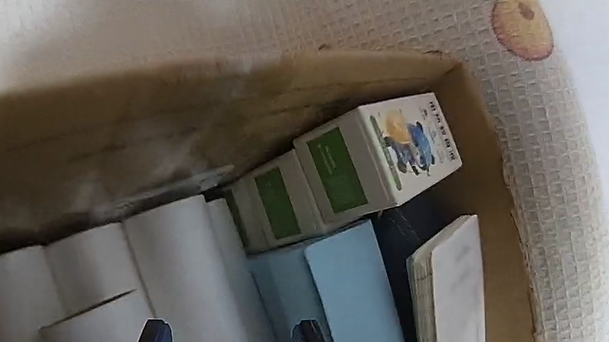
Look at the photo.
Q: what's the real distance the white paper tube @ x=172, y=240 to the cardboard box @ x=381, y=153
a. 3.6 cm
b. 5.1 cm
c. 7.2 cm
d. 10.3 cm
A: d. 10.3 cm
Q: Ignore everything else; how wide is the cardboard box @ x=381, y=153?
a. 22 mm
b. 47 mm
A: b. 47 mm
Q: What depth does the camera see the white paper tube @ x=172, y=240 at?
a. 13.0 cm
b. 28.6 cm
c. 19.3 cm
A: c. 19.3 cm
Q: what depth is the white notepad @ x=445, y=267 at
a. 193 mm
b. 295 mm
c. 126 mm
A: a. 193 mm
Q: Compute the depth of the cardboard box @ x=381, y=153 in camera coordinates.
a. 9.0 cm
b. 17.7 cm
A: b. 17.7 cm
